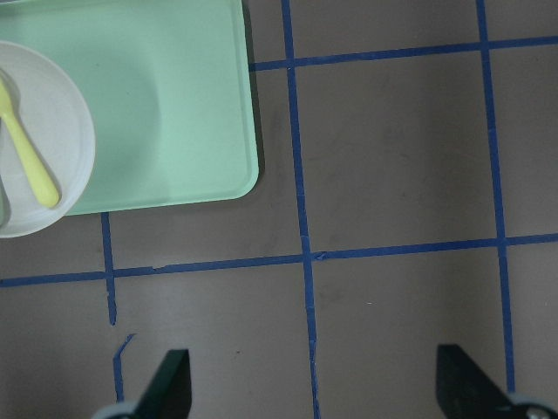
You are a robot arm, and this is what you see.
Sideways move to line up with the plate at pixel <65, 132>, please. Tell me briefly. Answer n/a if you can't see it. Maybe 27.1 centimetres left.
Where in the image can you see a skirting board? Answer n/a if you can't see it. n/a
